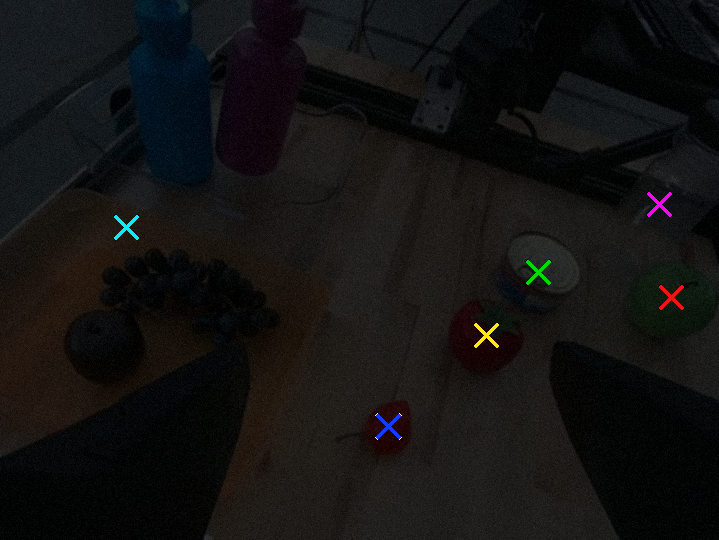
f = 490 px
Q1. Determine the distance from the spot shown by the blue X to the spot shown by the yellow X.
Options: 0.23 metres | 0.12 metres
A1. 0.12 metres

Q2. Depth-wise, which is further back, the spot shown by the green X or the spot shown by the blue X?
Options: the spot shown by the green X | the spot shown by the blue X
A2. the spot shown by the green X

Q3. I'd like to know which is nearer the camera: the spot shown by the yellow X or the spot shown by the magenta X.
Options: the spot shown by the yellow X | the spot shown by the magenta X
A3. the spot shown by the yellow X

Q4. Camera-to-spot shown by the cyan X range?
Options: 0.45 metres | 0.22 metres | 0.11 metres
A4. 0.45 metres

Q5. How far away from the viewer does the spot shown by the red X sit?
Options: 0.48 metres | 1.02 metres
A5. 0.48 metres

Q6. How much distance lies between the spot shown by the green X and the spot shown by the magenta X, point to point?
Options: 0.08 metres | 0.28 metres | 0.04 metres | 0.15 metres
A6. 0.15 metres

